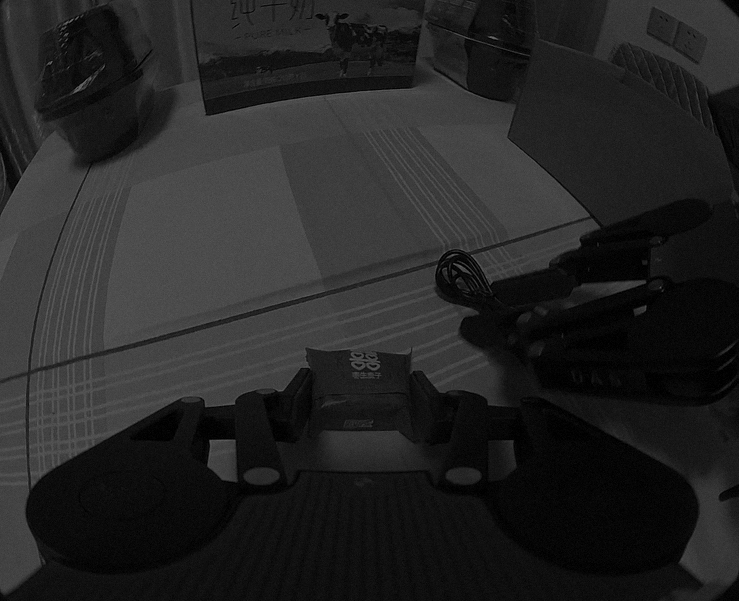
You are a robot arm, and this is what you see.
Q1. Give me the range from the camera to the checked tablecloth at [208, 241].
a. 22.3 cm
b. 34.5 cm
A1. a

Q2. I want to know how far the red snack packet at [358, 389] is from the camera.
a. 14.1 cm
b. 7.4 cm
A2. a

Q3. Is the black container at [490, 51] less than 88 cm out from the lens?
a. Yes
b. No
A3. a

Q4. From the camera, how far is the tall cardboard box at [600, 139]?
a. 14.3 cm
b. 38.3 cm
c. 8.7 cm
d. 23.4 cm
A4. d

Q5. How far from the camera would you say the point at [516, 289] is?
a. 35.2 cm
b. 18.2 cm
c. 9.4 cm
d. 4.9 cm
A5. b

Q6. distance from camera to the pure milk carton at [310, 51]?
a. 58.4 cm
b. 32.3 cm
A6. b

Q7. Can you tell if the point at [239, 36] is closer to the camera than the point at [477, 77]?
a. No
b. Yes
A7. b

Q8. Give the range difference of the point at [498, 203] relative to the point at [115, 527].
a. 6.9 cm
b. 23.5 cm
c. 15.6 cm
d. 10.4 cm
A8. b

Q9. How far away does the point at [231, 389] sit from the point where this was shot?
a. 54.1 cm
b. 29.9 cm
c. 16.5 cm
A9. c

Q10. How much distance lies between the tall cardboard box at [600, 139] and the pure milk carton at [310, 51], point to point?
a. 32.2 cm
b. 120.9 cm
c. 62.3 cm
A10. a

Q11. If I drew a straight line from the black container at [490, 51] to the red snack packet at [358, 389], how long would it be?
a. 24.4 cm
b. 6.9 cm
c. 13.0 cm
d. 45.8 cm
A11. d

